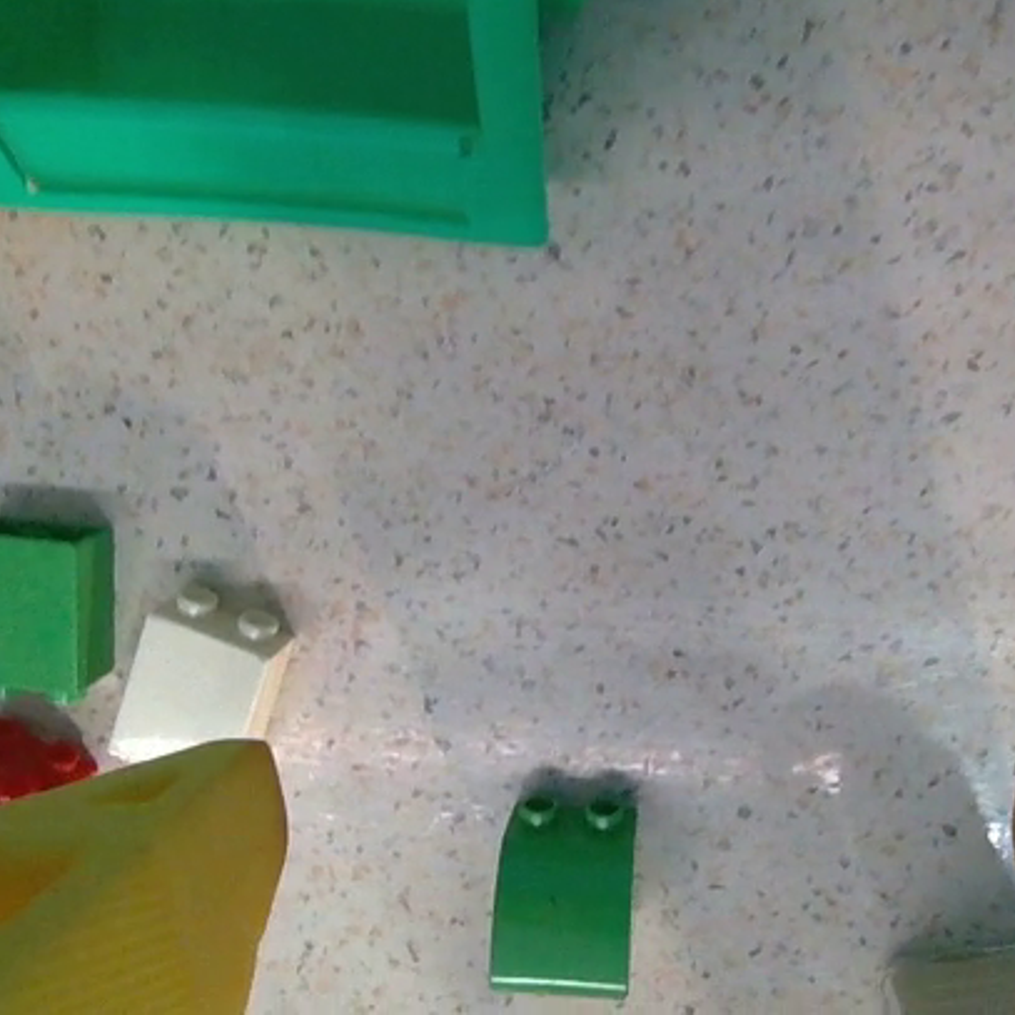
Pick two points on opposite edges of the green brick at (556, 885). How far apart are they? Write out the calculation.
Physical size ≈ 3.1 cm
Endpoints: (498, 883), (632, 889)
Apparent size = √((632 - 498)² + (889 - 883)²) = 134 px
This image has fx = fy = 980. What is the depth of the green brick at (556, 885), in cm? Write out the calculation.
Depth = focal length · physical size / apparent size = 980 · 3.1 / 134 = 22.7 cm
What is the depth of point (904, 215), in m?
0.219
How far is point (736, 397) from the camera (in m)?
0.228
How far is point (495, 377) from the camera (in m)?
0.231
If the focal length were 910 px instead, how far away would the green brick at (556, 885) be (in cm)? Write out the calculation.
Depth = focal length · physical size / apparent size = 910 · 3.1 / 134 = 21.1 cm
